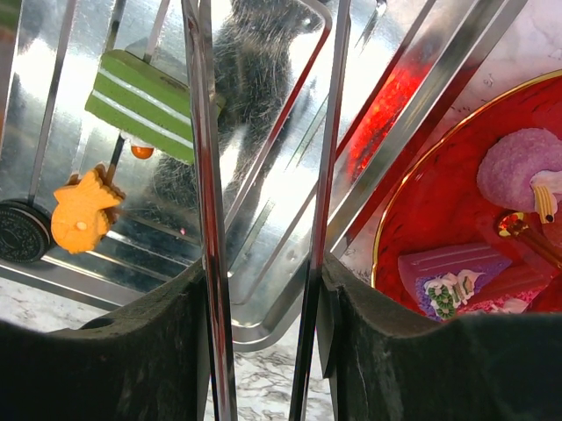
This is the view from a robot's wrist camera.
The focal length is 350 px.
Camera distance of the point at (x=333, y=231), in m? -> around 0.256 m
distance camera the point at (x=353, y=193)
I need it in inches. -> around 9.6 in
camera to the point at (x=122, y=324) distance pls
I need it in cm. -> around 7.0 cm
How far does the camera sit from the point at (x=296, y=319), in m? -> around 0.304 m
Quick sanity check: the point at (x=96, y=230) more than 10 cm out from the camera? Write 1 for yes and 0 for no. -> 1
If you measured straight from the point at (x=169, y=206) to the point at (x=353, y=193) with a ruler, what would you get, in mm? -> around 130 mm
